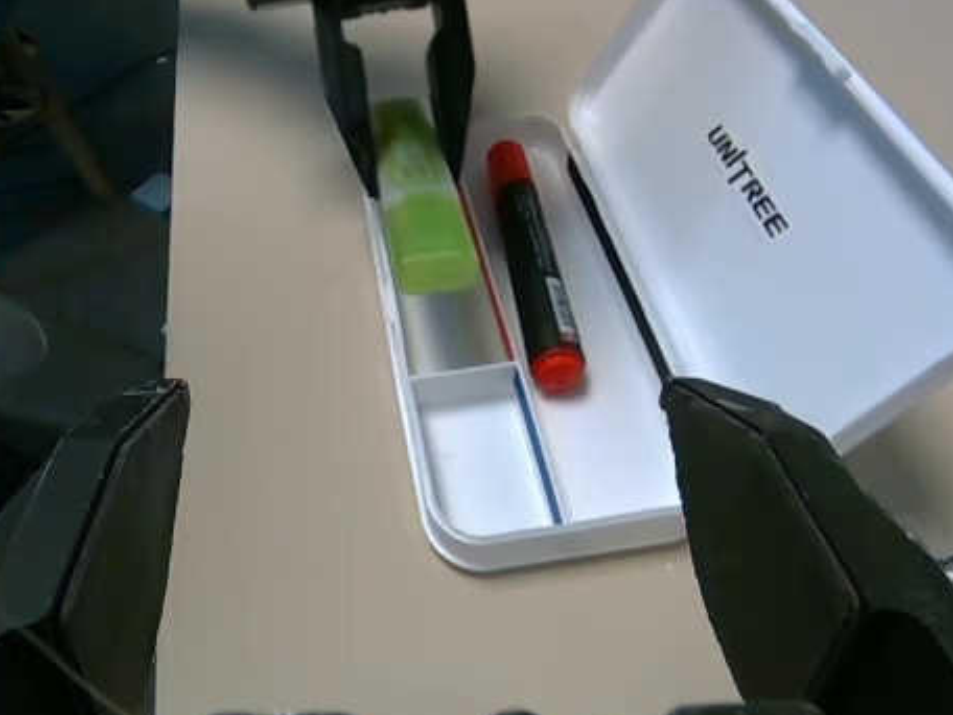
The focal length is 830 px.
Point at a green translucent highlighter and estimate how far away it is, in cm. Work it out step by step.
Position in the image: (431, 247)
Endpoints: (383, 204), (456, 188)
Size in pixels = √((456 - 383)² + (204 - 188)²) = 75 px
Real size ≈ 2.5 cm
Distance = focal length · real size / size in pixels = 830 · 2.5 / 75 = 27.7 cm
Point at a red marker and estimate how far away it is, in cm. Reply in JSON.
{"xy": [556, 362], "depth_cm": 26.7}
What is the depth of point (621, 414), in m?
0.264
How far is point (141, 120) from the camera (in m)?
1.763
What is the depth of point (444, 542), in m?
0.240
